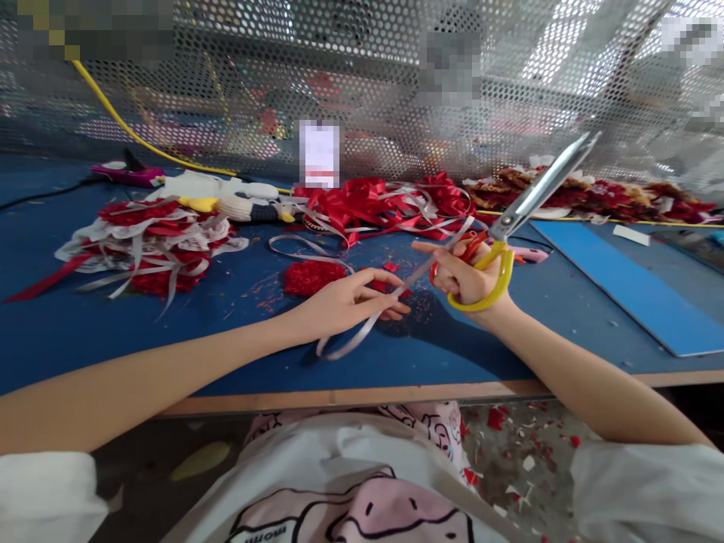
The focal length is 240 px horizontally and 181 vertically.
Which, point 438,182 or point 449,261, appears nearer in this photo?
point 449,261

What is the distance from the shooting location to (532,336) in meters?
0.239

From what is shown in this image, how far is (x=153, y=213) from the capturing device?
335 mm

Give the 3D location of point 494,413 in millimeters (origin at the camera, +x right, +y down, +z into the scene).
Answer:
(559, 792, 960)

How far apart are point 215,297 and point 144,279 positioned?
0.283 feet

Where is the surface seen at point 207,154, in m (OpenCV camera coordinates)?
(-0.339, -0.344, 0.559)

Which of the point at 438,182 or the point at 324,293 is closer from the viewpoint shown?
the point at 324,293

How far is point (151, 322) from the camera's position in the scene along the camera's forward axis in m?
0.287

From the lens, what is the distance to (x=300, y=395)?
240 mm

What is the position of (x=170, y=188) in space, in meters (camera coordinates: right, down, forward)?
(-0.343, -0.200, 0.463)

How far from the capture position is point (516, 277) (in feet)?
1.301

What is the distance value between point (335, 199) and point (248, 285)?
0.753 feet

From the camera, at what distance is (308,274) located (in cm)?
34.1

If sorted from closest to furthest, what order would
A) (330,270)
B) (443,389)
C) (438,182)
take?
(443,389) → (330,270) → (438,182)

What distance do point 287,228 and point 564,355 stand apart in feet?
1.481

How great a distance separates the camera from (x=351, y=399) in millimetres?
241

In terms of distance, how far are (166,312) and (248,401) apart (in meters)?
0.168

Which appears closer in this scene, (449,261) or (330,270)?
(449,261)

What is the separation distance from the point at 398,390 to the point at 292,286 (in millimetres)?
204

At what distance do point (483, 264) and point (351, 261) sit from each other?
0.658 feet

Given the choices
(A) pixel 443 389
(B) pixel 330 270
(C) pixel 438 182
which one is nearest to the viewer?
(A) pixel 443 389

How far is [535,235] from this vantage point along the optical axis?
48.4 centimetres

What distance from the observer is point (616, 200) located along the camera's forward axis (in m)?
0.541
